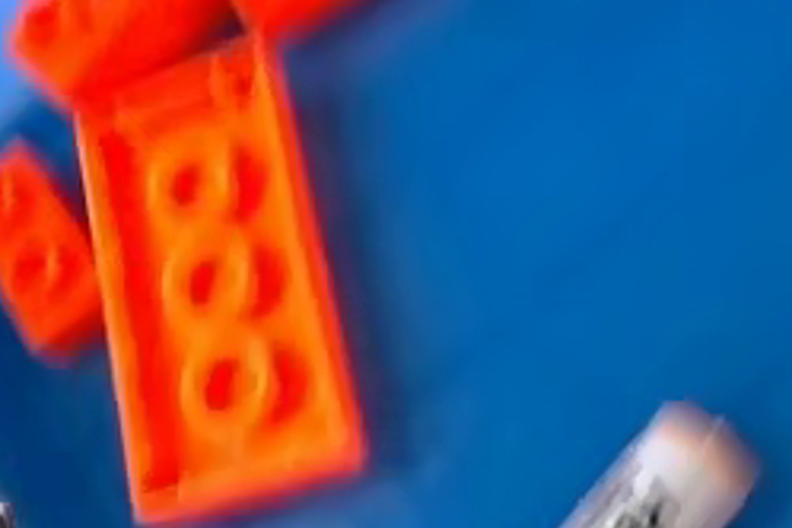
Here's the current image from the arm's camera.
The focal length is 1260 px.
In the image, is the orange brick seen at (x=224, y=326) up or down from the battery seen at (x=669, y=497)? Up
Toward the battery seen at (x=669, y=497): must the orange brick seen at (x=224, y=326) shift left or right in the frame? Right
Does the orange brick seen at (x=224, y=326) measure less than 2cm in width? No
